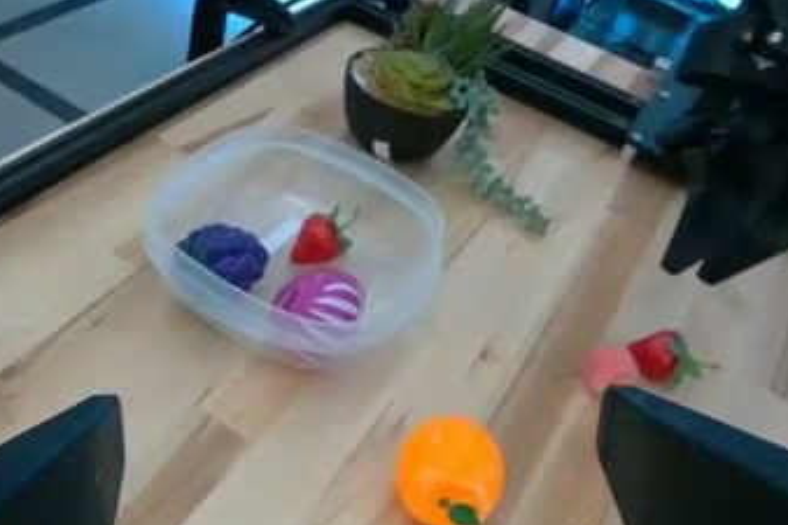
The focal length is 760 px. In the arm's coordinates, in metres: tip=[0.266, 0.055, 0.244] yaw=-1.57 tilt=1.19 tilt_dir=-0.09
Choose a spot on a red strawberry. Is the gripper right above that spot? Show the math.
Red strawberry: pixel (320, 246)
Where the gripper would land: below the picture
Gap right in the picture ≈ 0.055 m
Gap up in the picture ≈ 0.307 m
Picture right, in the arm's axes = (cos(yaw), sin(yaw)) = (cos(-1.57), sin(-1.57)) = (0.001, -1.000)
Picture up, in the arm's axes = (-sin(yaw), cos(yaw)) = (1.000, 0.001)
Move = gap right · picture right + gap up · picture up = 0.055 · (0.001, -1.000) + 0.307 · (1.000, 0.001) = (0.307, -0.055) m
Target = tip + move = (0.266, 0.055) + (0.307, -0.055) = (0.573, 0.000) m
Length of the move = √(0.307² + (-0.055)²) = 0.312 m
Lined up (within 0.02 m)? 0.312 ≥ 0.02, so no
